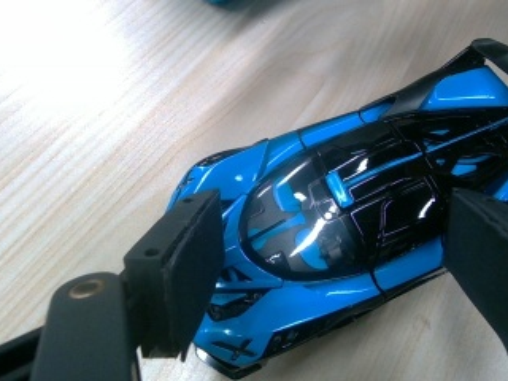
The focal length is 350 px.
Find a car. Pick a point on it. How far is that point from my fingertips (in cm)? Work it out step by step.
Where the fingertips would meet: pixel (331, 213), depth ≈ 11.4 cm
Car: pixel (335, 189), depth ≈ 10.4 cm
Forward = object depth − fingertip depth = 10.4 − 11.4 = -1.0 cm
Right of the fingertips ≈ 0.1 cm
Down from the fingertips ≈ -0.8 cm
Distance = √(forward² + right² + down²) = √((-1.0)² + 0.1² + (-0.8)²) = 1.3 cm
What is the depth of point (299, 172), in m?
0.110
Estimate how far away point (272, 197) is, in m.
0.109
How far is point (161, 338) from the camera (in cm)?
6.2
